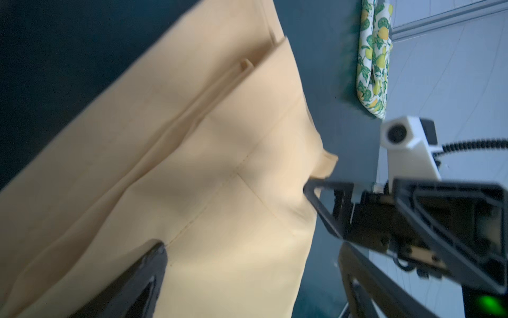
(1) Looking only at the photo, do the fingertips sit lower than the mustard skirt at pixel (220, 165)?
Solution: Yes.
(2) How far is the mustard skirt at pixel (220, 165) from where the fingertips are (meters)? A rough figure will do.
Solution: About 0.06 meters.
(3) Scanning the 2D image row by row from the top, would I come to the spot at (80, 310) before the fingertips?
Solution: No.
